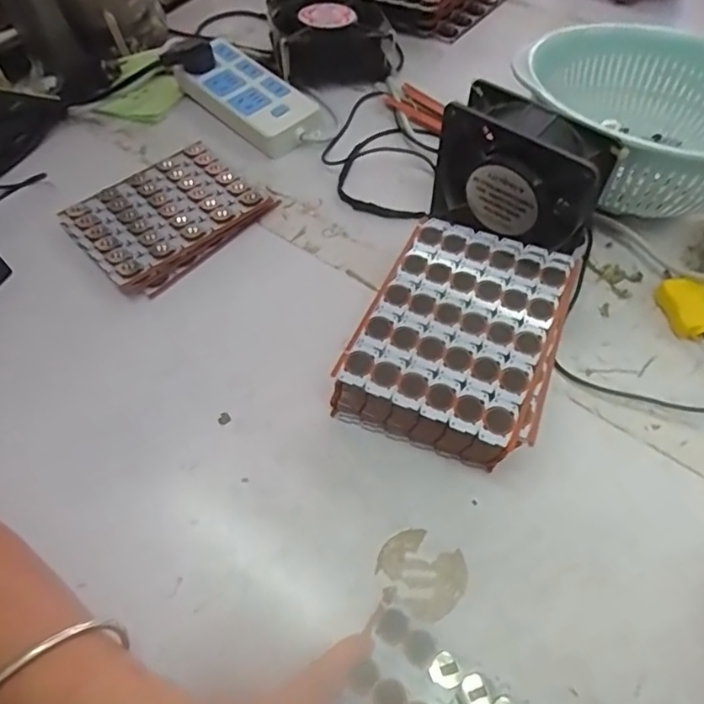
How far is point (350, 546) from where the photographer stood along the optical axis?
34.3 centimetres

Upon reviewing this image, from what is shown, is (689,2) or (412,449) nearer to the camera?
(412,449)

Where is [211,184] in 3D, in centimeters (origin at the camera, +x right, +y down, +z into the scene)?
(-12.6, -15.0, 49.4)

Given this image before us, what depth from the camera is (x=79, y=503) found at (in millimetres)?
360

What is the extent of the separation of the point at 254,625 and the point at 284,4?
613mm

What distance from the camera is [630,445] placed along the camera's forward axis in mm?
381

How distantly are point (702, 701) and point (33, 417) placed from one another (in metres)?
0.452

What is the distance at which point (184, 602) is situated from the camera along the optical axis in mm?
323

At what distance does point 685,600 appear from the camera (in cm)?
32.6

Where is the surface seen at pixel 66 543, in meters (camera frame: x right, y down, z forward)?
(-0.178, 0.119, 0.342)

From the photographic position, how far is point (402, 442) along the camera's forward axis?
1.248 ft

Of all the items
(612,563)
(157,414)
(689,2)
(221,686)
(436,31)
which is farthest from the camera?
(689,2)

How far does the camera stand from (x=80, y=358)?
417 millimetres

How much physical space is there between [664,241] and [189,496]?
439mm

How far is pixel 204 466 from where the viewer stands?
0.371 meters

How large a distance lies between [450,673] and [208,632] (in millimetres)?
137

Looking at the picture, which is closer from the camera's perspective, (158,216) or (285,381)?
(285,381)

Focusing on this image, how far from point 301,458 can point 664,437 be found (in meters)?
0.252

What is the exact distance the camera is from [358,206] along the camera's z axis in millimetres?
497

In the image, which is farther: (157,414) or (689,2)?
(689,2)

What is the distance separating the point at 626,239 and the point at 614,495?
0.765ft

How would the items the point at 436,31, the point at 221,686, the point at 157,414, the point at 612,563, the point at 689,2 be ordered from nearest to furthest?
1. the point at 221,686
2. the point at 612,563
3. the point at 157,414
4. the point at 436,31
5. the point at 689,2

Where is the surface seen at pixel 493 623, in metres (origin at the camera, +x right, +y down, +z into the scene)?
(0.082, 0.158, 0.320)
